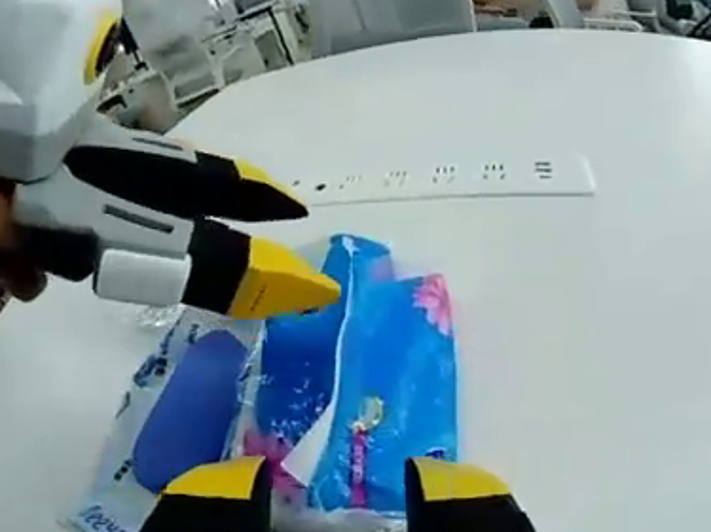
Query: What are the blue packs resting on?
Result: The blue packs are resting on a white table.
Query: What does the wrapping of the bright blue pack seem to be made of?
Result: Thin, shiny plastic
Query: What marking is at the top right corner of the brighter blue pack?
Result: A pink flower
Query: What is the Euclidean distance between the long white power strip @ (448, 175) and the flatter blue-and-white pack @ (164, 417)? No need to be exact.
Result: 12 inches
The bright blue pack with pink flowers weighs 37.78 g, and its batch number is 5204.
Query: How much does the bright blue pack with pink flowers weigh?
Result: 37.78 g
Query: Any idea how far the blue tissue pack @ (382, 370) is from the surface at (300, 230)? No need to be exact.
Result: 8 inches
